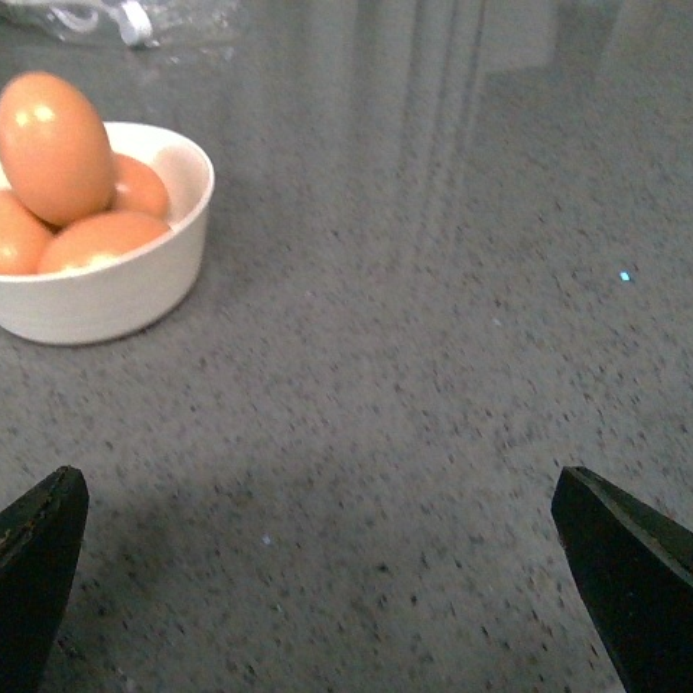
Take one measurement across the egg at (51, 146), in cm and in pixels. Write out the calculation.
True size: about 4.0 cm
Edges: (1, 166), (103, 126)
Size in pixels = sqrt((103 - 1)^2 + (166 - 126)^2) = 110 px
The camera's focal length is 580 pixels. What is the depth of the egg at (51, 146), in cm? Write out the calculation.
Depth = focal length * true size / size in pixels = 580 * 4.0 / 110 = 21.1 cm
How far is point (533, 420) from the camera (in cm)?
19.6
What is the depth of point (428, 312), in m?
0.237
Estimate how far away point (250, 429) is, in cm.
20.0
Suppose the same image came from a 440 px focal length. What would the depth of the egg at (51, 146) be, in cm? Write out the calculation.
Depth = focal length * true size / size in pixels = 440 * 4.0 / 110 = 16.0 cm
